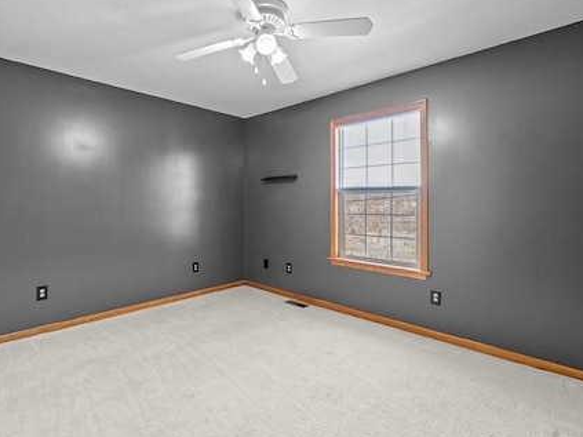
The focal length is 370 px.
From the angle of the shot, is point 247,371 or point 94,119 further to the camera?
point 94,119

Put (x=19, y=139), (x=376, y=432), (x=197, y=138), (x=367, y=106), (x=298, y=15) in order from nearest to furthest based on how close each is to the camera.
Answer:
(x=376, y=432)
(x=298, y=15)
(x=19, y=139)
(x=367, y=106)
(x=197, y=138)

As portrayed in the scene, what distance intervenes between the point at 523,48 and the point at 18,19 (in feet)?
12.1

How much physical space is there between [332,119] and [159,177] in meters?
2.12

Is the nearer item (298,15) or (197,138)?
(298,15)

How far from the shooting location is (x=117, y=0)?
2.19m

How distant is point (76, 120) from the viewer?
3.51 meters

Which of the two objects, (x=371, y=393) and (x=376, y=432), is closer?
(x=376, y=432)

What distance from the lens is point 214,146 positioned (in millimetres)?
4891

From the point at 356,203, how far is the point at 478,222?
4.12 ft

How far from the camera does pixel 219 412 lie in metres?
2.16

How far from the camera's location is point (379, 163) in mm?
3913

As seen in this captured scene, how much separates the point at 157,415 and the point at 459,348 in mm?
2461

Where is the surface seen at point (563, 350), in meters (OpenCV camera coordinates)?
(1.91, 0.93, 2.86)

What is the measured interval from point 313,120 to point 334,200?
1.00 metres

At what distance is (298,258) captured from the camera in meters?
4.63

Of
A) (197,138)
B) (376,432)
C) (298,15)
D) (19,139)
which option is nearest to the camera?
(376,432)

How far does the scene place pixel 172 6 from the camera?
226 cm

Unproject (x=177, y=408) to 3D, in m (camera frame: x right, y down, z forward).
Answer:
(-0.68, 1.12, 2.18)

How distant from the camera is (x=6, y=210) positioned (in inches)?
121

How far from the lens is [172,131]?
4.39 meters

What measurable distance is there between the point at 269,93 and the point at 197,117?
1.09 metres

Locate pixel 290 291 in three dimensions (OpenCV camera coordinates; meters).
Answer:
(-0.04, 0.91, 4.73)
